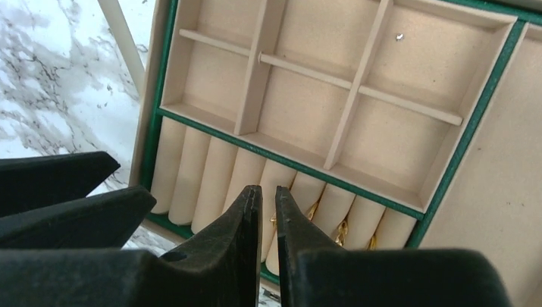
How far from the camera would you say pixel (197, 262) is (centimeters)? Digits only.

6.6

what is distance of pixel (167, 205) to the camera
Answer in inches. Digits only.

7.8

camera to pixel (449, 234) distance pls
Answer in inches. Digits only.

6.1

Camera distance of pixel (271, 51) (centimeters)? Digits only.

16.3

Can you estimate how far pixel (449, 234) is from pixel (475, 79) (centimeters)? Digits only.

7.3

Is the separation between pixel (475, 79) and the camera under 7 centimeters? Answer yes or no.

No.

